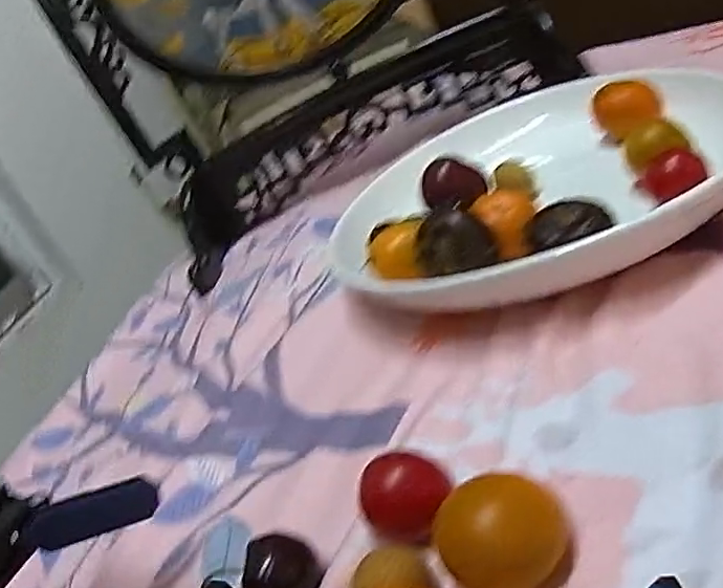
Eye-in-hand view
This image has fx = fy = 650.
distance from camera to the spot at pixel 457,5, in cm? Spell it out.
One hundred twenty-one centimetres.
distance from camera to the spot at pixel 650,441, in cm? Spell it out.
Nineteen centimetres.
distance from camera to the spot at pixel 515,358, in cm? Spell it out.
Twenty-six centimetres.
distance from camera to the spot at pixel 44,460, in cm? Spell it out.
Forty-seven centimetres.
distance from camera to the spot at pixel 403,343, in cm? Spell it out.
Thirty-one centimetres.
distance from camera to the spot at pixel 428,484, in cm? Spell it out.
Twenty centimetres.
Give me the range from the camera to the spot at pixel 262,450. Answer in cm. Spell it out.
Thirty centimetres.
dist the spot at pixel 428,484 to the spot at pixel 262,450, in cm? Spell it out.
Twelve centimetres.
